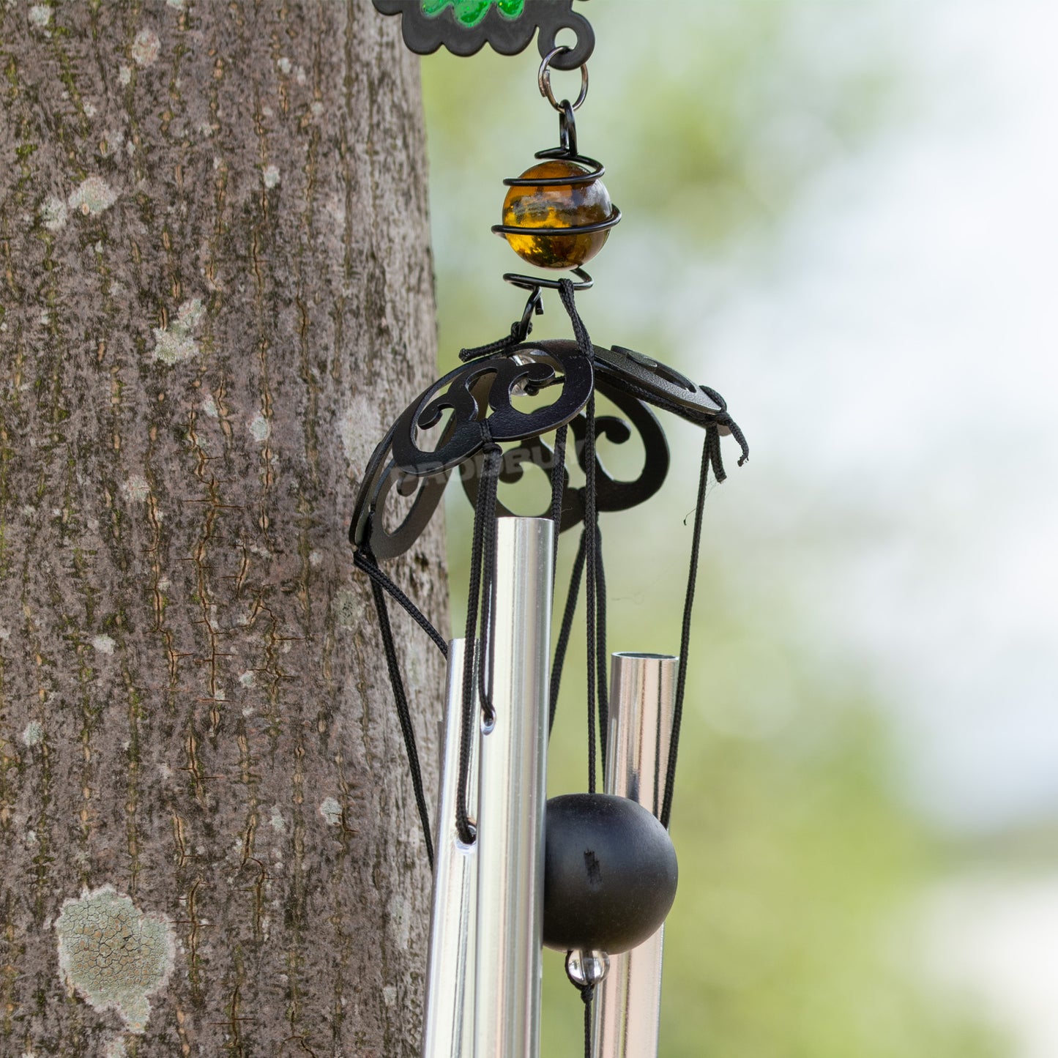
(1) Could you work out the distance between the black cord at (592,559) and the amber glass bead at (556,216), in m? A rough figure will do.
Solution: 0.07m.
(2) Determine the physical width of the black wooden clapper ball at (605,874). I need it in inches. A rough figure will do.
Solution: 1in.
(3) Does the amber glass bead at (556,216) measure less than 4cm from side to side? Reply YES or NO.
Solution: YES.
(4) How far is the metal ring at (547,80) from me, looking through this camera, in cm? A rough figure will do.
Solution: 33cm.
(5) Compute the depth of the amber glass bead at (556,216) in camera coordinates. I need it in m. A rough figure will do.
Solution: 0.33m.
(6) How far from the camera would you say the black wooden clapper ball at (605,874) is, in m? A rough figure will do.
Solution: 0.31m.
